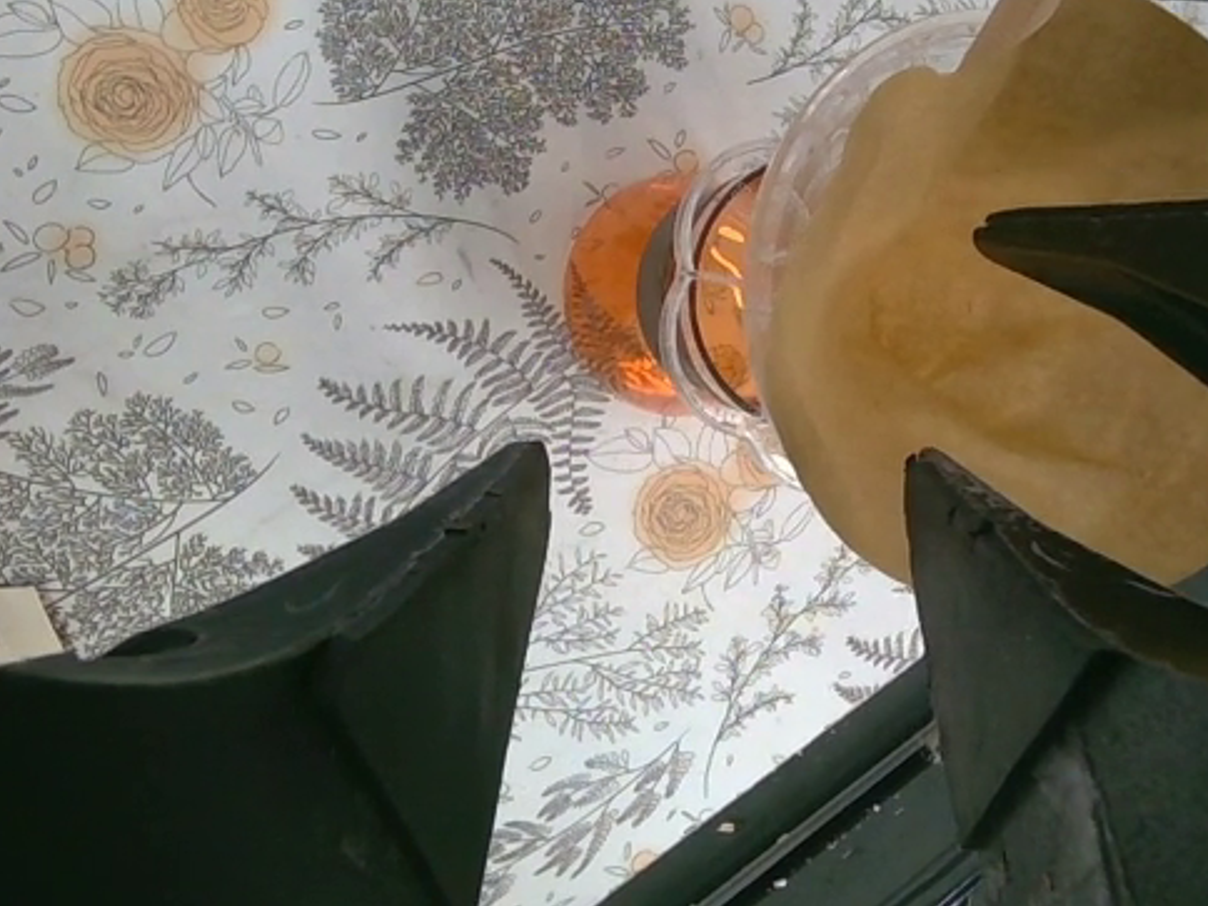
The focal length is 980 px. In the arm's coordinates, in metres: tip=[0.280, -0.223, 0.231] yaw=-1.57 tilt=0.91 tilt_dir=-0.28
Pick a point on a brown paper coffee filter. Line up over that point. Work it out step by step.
Brown paper coffee filter: at (927, 380)
Where the gripper would land: (521, 389)
Error right in the picture ≈ 0.058 m
Error up in the picture ≈ 0.011 m
Picture right, in the arm's axes = (cos(yaw), sin(yaw)) = (cos(-1.57), sin(-1.57)) = (0.001, -1.000)
Picture up, in the arm's axes = (-sin(yaw), cos(yaw)) = (1.000, 0.001)
Move = error right · picture right + error up · picture up = 0.058 · (0.001, -1.000) + 0.011 · (1.000, 0.001) = (0.011, -0.058) m
Goal = tip + move = (0.280, -0.223) + (0.011, -0.058) = (0.291, -0.281) m
Distance to move = √(0.011² + (-0.058)²) = 0.059 m
Lined up to begin with (within 0.02 m)? 0.059 ≥ 0.02, so no
